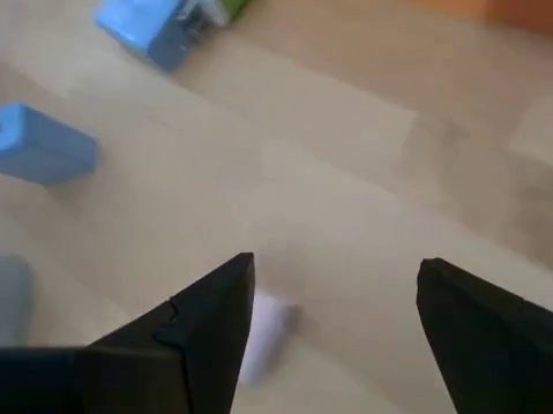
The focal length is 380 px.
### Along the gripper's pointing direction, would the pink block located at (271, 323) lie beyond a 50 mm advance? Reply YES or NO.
YES

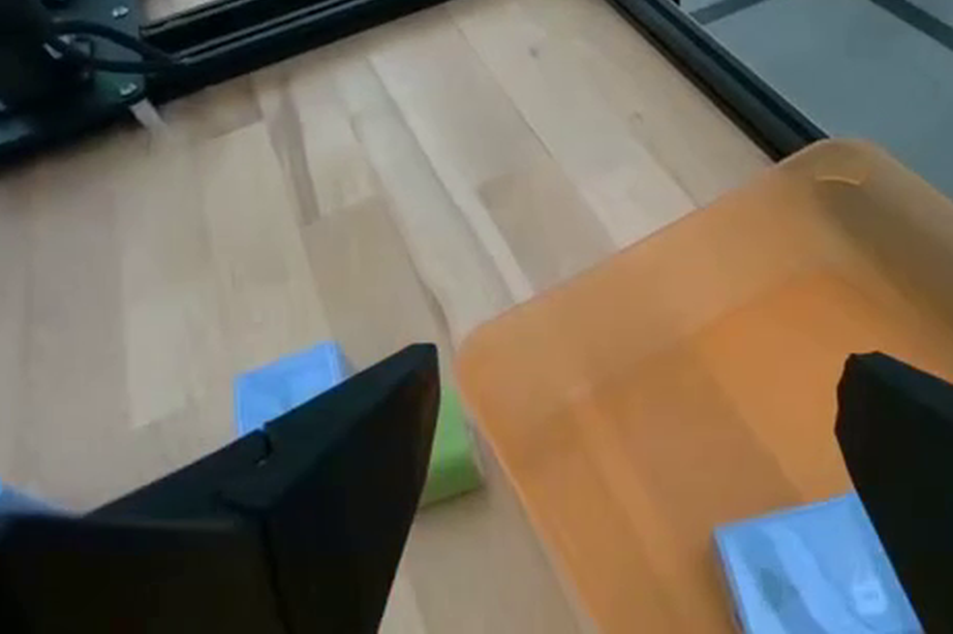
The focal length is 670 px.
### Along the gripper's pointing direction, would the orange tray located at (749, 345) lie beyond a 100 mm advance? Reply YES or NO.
YES

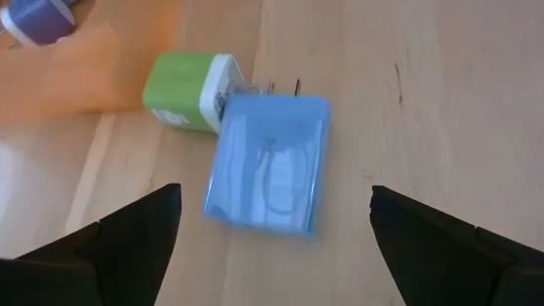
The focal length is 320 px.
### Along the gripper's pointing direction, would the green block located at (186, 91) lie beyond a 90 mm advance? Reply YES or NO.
NO

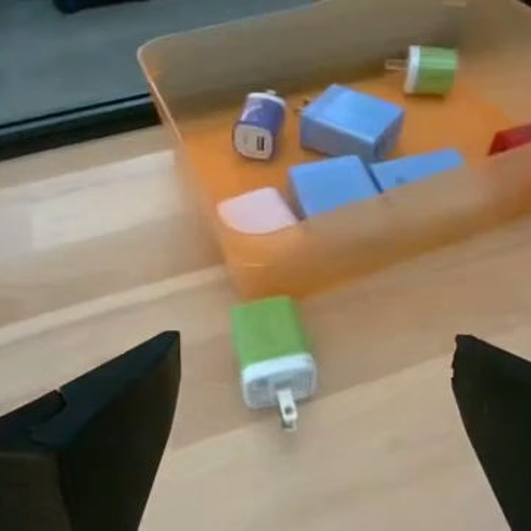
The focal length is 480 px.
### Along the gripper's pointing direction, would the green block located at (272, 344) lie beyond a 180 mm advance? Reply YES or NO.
NO

